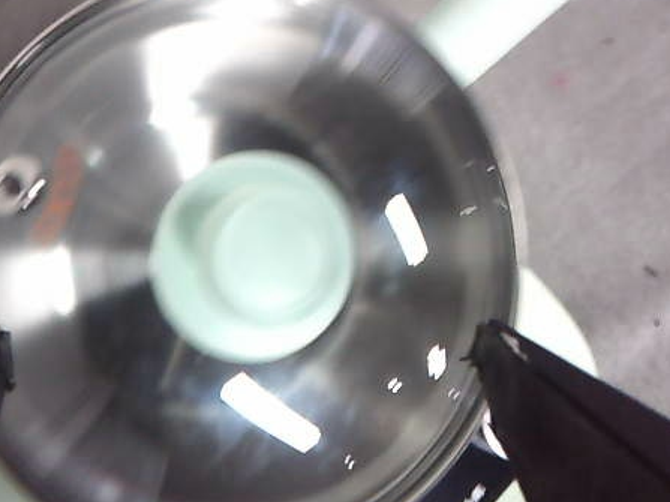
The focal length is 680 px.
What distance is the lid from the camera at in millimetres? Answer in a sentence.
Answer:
In this image, the depth of the lid is roughly 143 mm.
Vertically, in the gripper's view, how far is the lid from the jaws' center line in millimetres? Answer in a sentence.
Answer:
According to the wrist camera, the lid sits relative to the claw's center line at 15 mm up.
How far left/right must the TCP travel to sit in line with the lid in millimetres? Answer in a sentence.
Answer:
To be in line with the lid, the fingertips should slide 5 mm to the left.
